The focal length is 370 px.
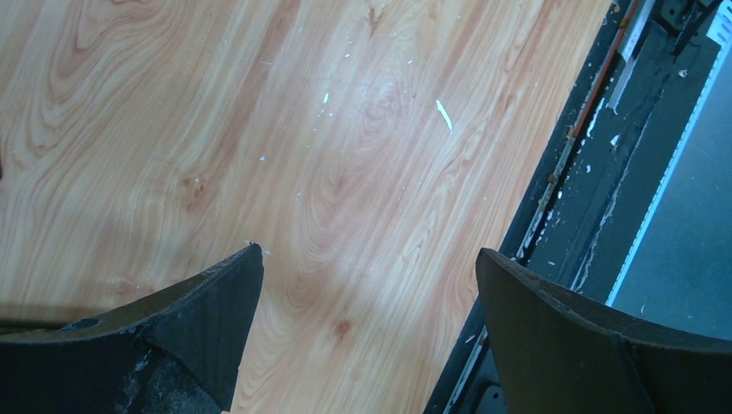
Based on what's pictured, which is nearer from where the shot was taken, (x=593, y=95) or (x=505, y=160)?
(x=505, y=160)

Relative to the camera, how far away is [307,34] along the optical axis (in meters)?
0.29

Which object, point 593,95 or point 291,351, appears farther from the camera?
point 593,95

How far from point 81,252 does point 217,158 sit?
0.12 metres

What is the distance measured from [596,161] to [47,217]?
48.1 cm

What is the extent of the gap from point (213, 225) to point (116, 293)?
0.281 feet

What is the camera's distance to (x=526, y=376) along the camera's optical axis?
0.10 metres

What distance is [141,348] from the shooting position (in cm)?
6.9

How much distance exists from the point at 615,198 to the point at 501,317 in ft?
1.15

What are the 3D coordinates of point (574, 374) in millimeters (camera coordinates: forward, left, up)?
(78, -43, -35)

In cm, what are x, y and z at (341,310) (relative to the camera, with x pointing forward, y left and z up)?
(32.9, 2.8, -8.8)

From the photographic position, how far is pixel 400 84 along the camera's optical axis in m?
0.32

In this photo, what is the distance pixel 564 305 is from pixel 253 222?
0.25 metres

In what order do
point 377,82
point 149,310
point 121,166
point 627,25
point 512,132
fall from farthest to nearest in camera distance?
point 627,25
point 512,132
point 377,82
point 121,166
point 149,310

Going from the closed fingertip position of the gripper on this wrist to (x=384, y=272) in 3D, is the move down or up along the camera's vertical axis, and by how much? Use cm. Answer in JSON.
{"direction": "down", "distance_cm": 3.8}

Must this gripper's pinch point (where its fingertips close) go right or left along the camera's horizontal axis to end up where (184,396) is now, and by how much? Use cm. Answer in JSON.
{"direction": "left", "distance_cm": 4.2}

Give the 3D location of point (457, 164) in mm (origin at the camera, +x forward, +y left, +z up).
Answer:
(342, -77, 42)

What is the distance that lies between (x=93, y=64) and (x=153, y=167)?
0.256 feet

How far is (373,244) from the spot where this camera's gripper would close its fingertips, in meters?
0.18

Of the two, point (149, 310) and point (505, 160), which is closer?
point (149, 310)

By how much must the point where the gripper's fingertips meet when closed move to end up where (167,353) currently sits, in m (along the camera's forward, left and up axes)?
(-0.071, 0.042, -0.013)

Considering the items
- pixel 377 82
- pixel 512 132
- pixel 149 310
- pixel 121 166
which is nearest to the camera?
pixel 149 310

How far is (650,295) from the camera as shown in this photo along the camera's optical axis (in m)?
0.43

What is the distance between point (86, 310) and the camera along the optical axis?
0.894 ft

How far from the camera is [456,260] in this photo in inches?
13.97

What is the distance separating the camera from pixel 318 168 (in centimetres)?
30.7

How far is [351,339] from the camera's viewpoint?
1.101 ft
